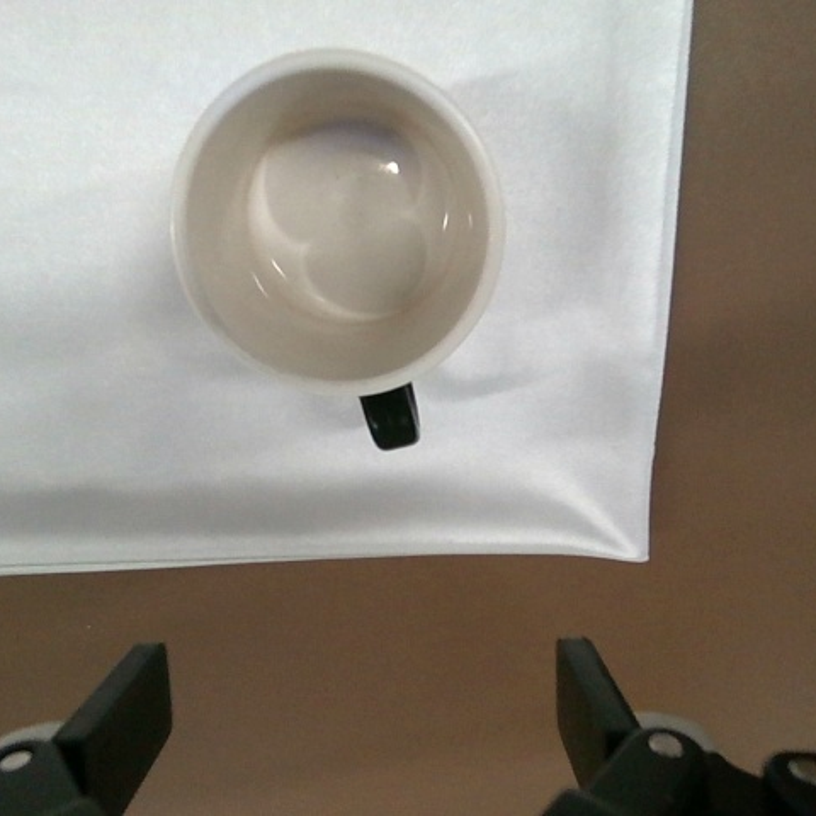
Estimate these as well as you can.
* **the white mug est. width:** 98 mm.
